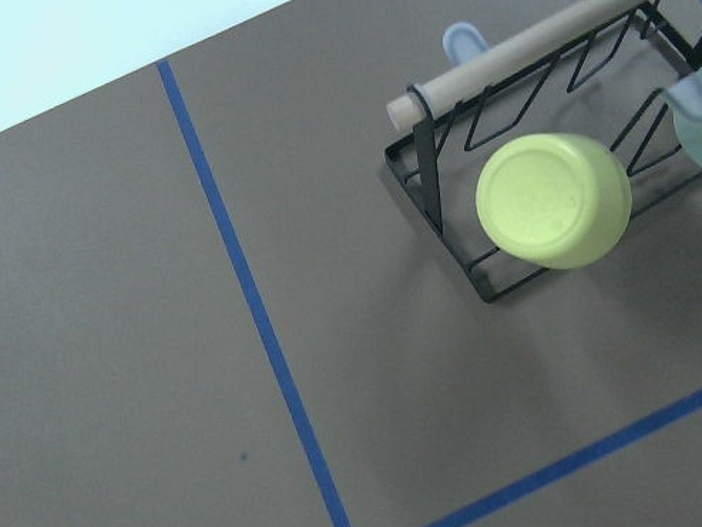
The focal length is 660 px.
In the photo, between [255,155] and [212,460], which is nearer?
[212,460]

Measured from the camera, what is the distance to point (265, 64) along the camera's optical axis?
0.528m

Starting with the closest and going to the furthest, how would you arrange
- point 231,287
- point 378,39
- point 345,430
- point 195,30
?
1. point 345,430
2. point 231,287
3. point 378,39
4. point 195,30

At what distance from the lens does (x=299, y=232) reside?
485 mm

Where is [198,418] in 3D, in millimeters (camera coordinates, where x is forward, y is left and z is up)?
(461, 104, -105)

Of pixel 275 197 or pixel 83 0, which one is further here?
pixel 83 0

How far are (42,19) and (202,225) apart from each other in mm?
371

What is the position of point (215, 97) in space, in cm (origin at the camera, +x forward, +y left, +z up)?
(52.6, 10.7, 13.1)

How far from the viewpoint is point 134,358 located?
478 mm

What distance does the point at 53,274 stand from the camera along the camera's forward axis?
1.652 feet

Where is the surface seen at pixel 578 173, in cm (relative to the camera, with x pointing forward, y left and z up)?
(31.7, -11.1, 4.4)

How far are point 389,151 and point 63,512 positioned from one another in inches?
13.20

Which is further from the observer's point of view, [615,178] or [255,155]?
[255,155]

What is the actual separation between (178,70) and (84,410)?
27.0cm

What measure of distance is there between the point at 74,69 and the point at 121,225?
0.261 m

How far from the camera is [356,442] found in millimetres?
442

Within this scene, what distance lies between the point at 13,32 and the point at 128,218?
0.339 metres

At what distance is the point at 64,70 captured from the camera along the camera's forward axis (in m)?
0.678

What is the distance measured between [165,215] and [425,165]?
22.5cm

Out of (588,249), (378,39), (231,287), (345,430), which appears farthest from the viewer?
(378,39)

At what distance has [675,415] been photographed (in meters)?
0.417

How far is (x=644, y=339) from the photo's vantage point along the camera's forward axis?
0.432m

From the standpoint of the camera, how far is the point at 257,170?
50.3cm
